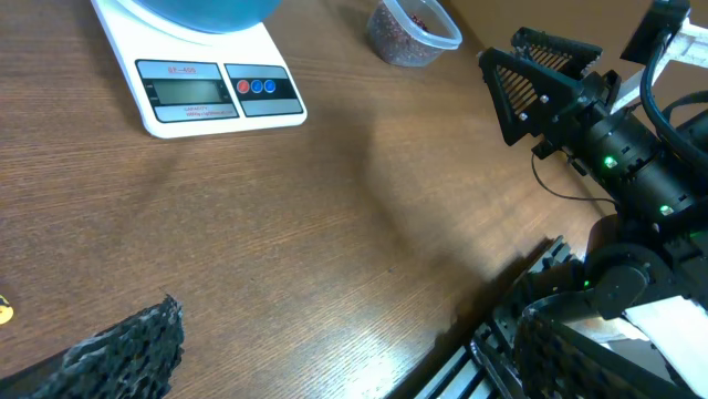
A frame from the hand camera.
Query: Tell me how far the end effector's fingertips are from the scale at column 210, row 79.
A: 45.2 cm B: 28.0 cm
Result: B
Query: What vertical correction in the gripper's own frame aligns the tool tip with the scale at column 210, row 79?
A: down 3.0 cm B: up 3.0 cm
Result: B
